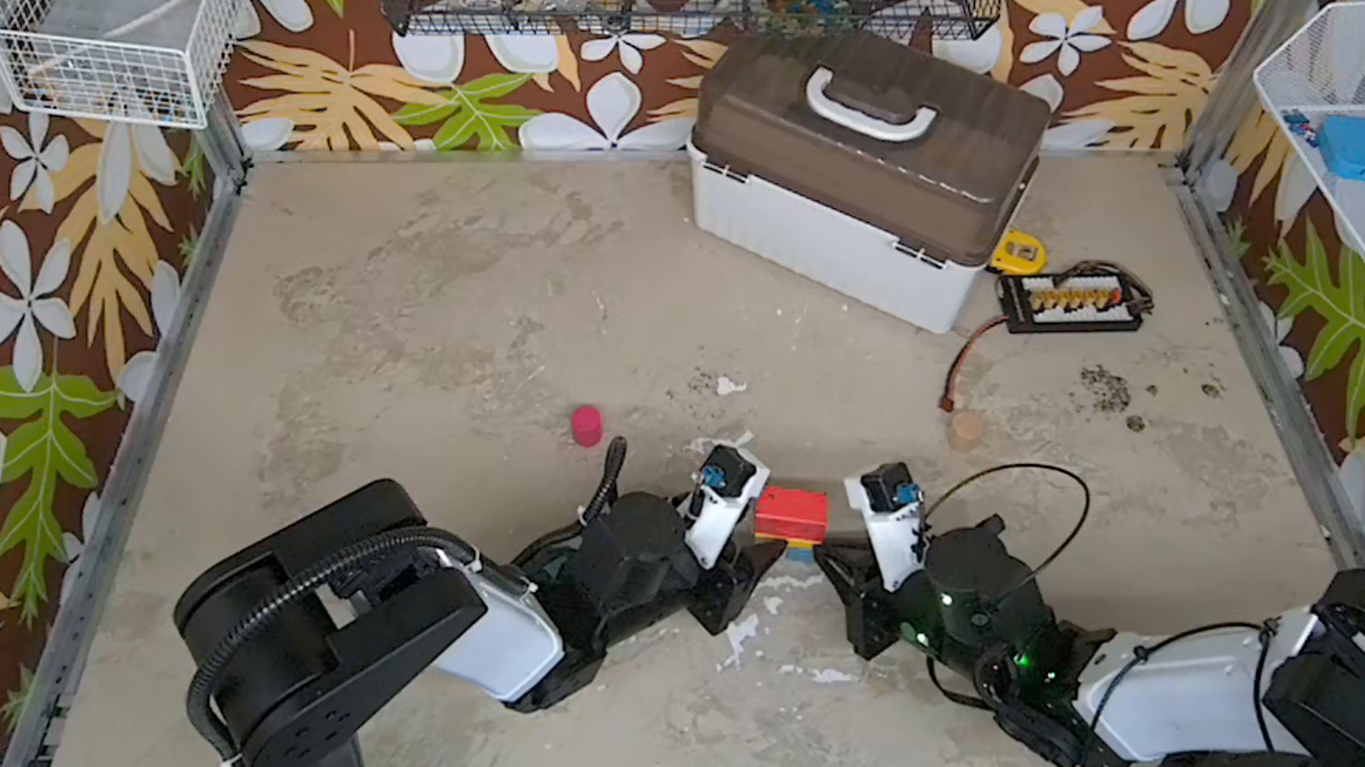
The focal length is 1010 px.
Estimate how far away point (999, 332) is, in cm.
106.9
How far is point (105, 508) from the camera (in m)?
0.990
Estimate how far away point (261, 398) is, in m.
1.025
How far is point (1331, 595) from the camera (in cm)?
51.0
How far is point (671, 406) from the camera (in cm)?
101.1
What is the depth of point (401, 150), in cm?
127.0
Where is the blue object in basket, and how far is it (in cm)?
(1360, 148), 87.2 cm
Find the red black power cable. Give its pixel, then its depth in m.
(945, 402), 1.009 m
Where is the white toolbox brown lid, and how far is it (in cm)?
(876, 172), 96.4 cm
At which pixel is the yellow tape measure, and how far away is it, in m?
(1019, 252), 1.112 m
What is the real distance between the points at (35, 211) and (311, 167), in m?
0.382
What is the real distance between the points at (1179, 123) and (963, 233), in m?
0.463
